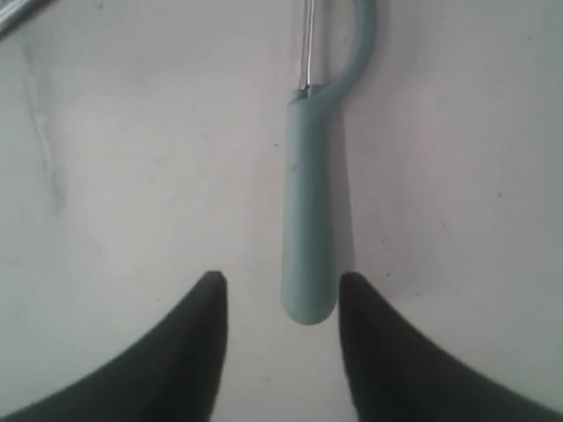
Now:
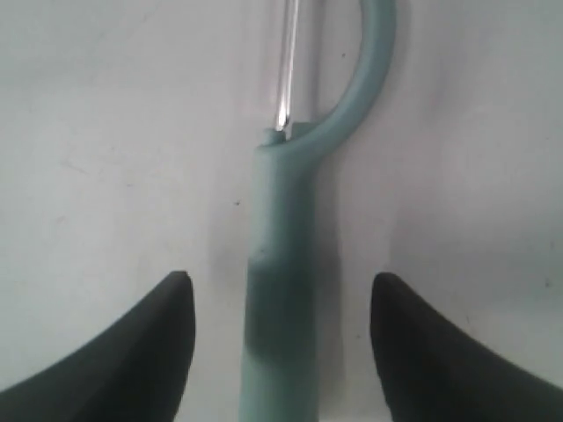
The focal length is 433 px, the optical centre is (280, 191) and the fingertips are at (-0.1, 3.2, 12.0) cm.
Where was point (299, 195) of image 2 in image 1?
[317, 132]
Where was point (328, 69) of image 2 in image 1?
[335, 48]
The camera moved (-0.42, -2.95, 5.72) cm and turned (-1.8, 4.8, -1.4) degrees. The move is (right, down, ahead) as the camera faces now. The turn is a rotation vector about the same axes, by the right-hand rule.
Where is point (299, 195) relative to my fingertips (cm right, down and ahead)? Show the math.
Same point in image 1: (317, 132)
Lens distortion: small
Corrected for the turn = (317, 132) rotated by (1.8, -4.8, 1.4) degrees = (282, 119)
Parallax in y = 119 − 195 = -76 px
Pixels from centre = 119 − 191 = -72 px
Depth = (focal length × move down − pixels from centre × move ahead) ÷ parallax = (433 × (-2.95) − (-72) × 5.72) ÷ (-76) = (-1277.35 − (-411.84)) ÷ (-76) = -865.51 ÷ (-76) = 11.4 cm
Right of the camera = (x − centre x) × depth ÷ focal length = (299 − 280) × 11.4 ÷ 433 = 0.5 cm
Down from the camera = (y − centre y) × depth ÷ focal length = (195 − 191) × 11.4 ÷ 433 = 0.1 cm
From the fingertips = (right, down, depth) − fingertips = (0.5, 0.1, 11.4) − (-0.1, 3.2, 12.0) = (0.6, -3.1, -0.6) cm
Between the fingers? no
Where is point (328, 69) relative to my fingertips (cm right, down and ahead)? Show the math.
Same point in image 1: (335, 48)
Lens distortion: small
Corrected for the turn = (335, 48) rotated by (1.8, -4.8, 1.4) degrees = (302, 35)
Parallax in y = 35 − 69 = -34 px
Pixels from centre = 35 − 191 = -156 px
Depth = (focal length × move down − pixels from centre × move ahead) ÷ parallax = (433 × (-2.95) − (-156) × 5.72) ÷ (-34) = (-1277.35 − (-892.32)) ÷ (-34) = -385.03 ÷ (-34) = 11.3 cm
Right of the camera = (x − centre x) × depth ÷ focal length = (328 − 280) × 11.3 ÷ 433 = 1.3 cm
Down from the camera = (y − centre y) × depth ÷ focal length = (69 − 191) × 11.3 ÷ 433 = -3.2 cm
From the fingertips = (right, down, depth) − fingertips = (1.3, -3.2, 11.3) − (-0.1, 3.2, 12.0) = (1.4, -6.4, -0.7) cm
Between the fingers? no
